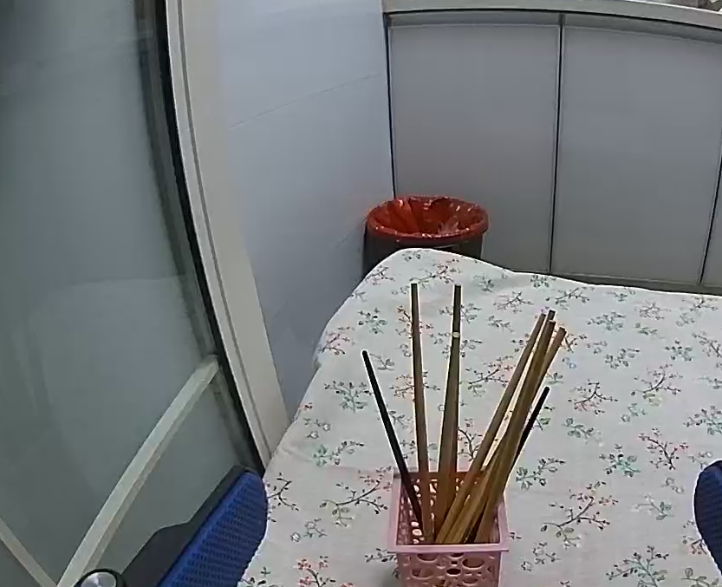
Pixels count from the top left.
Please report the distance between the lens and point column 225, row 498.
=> About 10.0 centimetres.
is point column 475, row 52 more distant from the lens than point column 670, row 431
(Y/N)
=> Y
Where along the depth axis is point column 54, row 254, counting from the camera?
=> Roughly 29.0 centimetres.
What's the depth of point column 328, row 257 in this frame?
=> Its depth is about 98.4 centimetres.
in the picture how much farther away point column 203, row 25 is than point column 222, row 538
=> It's 28.1 centimetres farther away.
